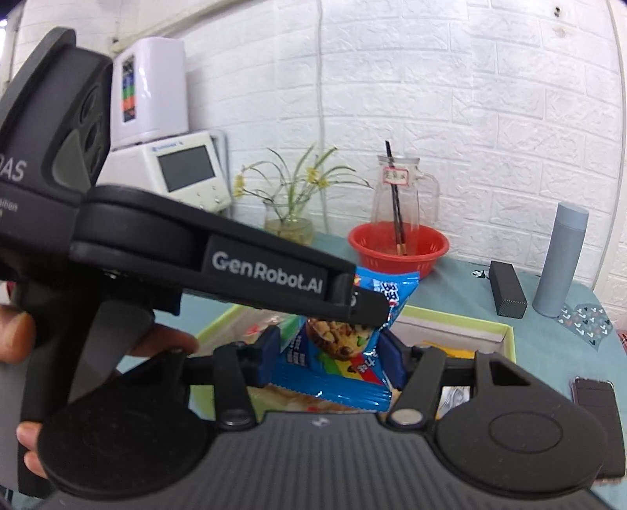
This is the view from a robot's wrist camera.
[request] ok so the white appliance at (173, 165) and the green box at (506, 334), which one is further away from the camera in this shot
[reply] The white appliance.
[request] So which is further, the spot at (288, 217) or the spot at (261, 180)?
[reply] The spot at (261, 180).
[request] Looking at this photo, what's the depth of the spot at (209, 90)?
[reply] 69.0 centimetres.
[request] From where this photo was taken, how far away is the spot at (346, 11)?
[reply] 46.0 centimetres.
